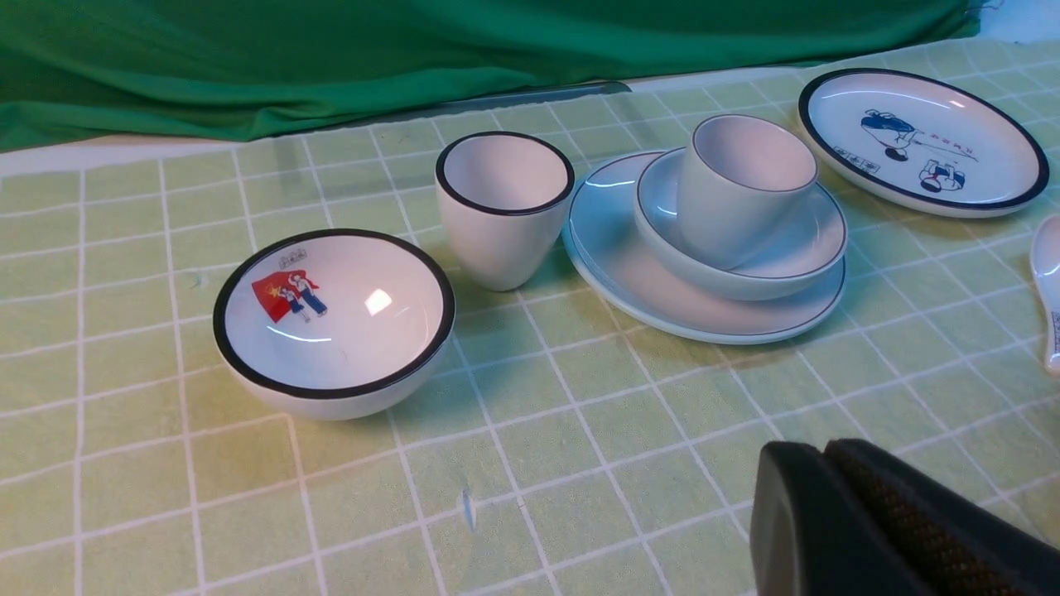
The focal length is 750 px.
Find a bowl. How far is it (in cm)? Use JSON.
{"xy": [336, 305], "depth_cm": 41.0}
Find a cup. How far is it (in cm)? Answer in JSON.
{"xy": [502, 172], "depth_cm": 43.9}
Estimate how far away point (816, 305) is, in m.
0.444
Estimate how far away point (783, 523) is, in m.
0.100
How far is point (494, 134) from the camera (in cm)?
43.3
